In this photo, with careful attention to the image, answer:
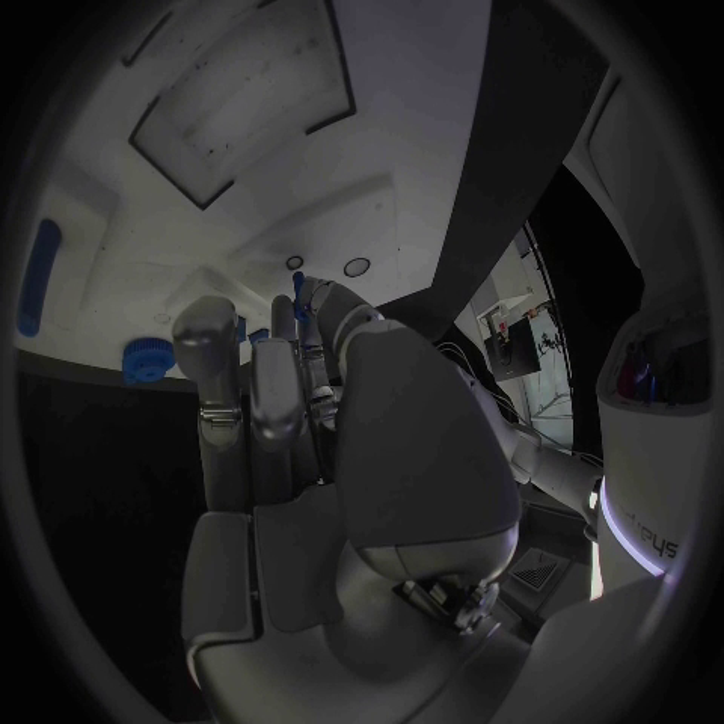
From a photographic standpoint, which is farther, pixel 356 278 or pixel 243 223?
pixel 356 278

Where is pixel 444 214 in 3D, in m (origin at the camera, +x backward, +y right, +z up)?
(-0.131, 0.068, 0.090)

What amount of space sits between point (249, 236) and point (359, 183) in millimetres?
67

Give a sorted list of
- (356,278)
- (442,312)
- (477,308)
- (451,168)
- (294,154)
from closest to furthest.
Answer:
(294,154) → (451,168) → (356,278) → (442,312) → (477,308)

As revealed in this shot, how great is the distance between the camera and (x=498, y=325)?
1.45 metres

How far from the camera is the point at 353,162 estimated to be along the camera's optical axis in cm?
8.1

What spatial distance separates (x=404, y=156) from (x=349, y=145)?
0.03 metres

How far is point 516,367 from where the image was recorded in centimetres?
137.3

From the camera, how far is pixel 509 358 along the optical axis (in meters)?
1.42

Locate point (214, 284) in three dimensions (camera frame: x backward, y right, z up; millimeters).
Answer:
(-122, -102, 45)

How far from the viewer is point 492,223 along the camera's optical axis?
153 millimetres

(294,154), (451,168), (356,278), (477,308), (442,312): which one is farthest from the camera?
(477,308)

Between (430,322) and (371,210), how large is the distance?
1.082ft

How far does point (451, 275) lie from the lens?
0.770 ft

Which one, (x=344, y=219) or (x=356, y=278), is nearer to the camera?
(x=344, y=219)

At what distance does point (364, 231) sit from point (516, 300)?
184.9 cm

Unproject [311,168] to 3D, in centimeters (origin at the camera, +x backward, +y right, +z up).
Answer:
(-7.8, -2.1, 7.3)

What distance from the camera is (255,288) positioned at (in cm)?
14.5

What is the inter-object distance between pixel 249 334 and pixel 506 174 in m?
0.26

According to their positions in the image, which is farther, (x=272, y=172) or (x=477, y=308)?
(x=477, y=308)

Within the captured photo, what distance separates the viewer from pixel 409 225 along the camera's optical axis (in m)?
0.13

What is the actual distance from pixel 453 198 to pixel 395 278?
0.304 feet

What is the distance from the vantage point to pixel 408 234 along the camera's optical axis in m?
0.14
